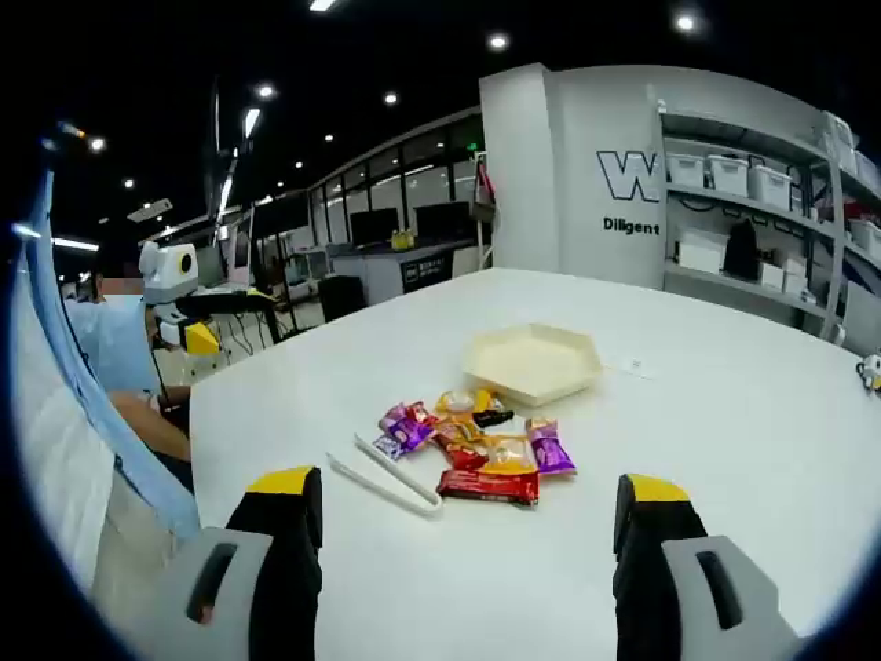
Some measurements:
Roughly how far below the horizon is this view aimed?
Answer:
Approx. 22°
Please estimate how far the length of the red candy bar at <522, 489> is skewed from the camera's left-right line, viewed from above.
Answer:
Approx. 17°
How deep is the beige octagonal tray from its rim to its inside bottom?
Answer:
Approx. 3 centimetres
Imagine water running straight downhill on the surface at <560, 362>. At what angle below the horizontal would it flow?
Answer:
Approx. 3°
